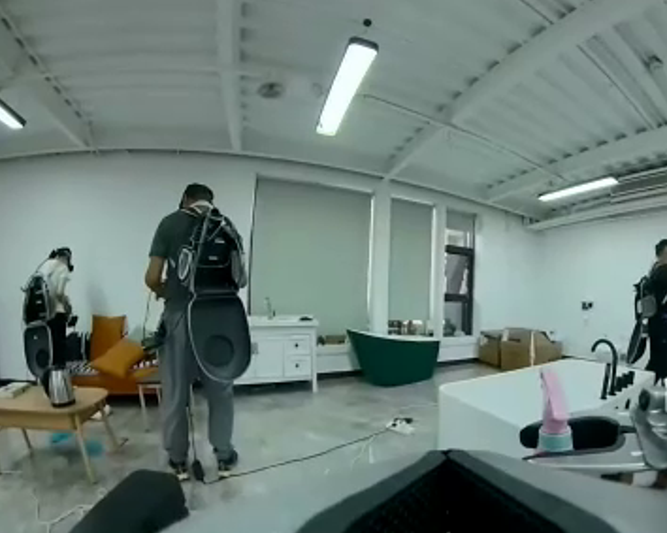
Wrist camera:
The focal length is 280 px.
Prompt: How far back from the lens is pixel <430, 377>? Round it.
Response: 3.3 m

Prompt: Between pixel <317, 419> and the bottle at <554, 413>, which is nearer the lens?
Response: the bottle at <554, 413>

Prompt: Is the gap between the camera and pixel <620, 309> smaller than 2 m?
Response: no

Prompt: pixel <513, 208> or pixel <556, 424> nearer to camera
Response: pixel <556, 424>

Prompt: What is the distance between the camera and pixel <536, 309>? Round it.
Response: 4.3 m

